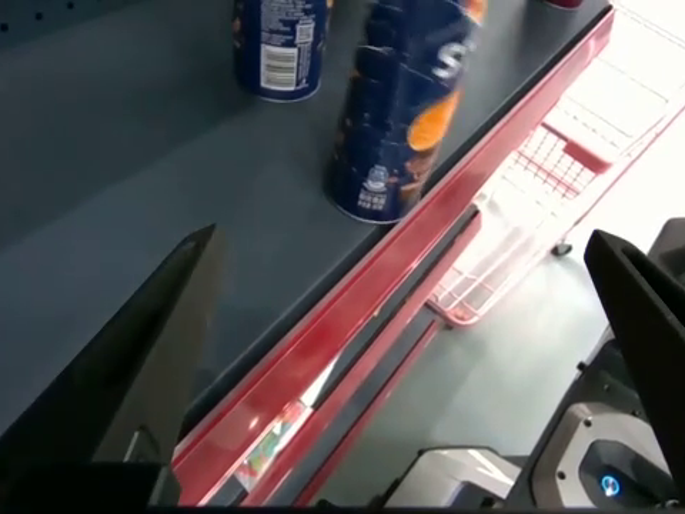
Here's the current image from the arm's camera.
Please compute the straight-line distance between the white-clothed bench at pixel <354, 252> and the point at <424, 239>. no white-clothed bench in this image
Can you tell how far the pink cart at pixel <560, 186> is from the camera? 794 mm
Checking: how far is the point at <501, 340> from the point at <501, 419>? 240 mm
